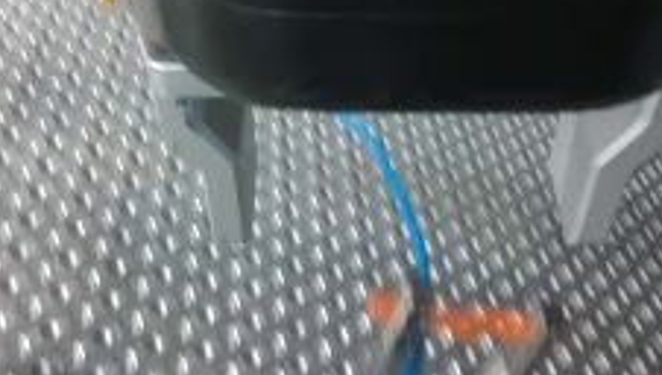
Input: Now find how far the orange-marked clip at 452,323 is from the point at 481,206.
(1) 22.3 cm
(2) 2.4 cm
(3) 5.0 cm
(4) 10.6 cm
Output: 4
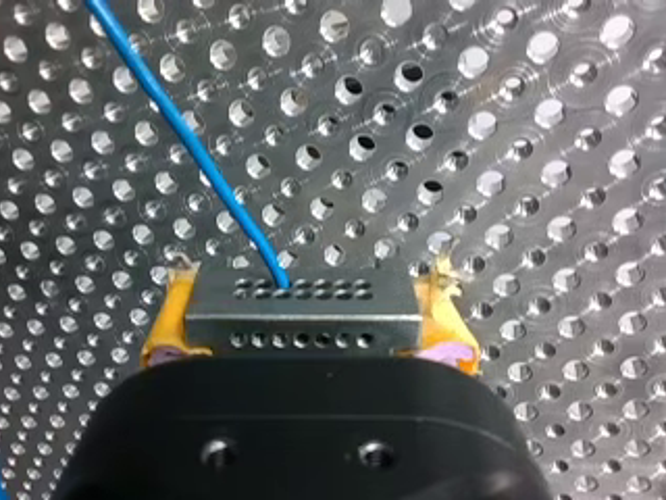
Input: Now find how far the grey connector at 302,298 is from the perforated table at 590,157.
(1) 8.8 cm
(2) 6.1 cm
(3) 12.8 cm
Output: 3
